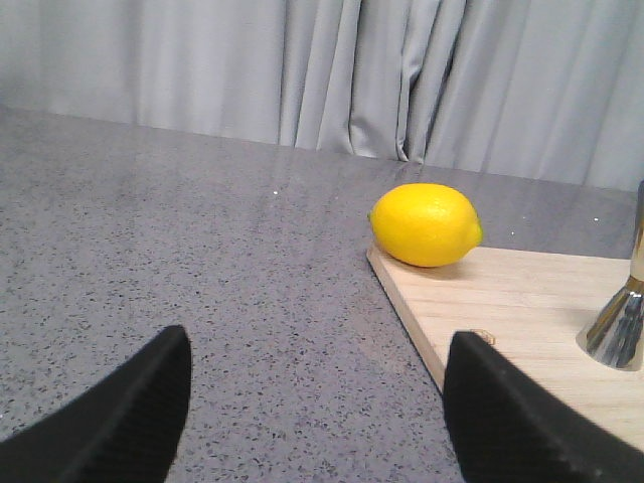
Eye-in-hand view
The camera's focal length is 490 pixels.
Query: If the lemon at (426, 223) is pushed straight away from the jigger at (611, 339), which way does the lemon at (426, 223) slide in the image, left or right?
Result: Left.
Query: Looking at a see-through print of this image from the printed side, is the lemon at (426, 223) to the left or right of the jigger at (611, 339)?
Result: Left.
